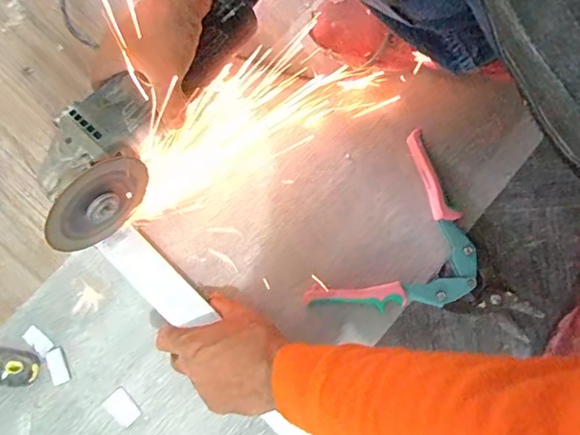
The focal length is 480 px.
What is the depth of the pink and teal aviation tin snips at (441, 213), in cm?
51.4
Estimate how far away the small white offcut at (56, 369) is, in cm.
49.1
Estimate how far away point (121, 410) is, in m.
0.48
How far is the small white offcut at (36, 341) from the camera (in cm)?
50.0
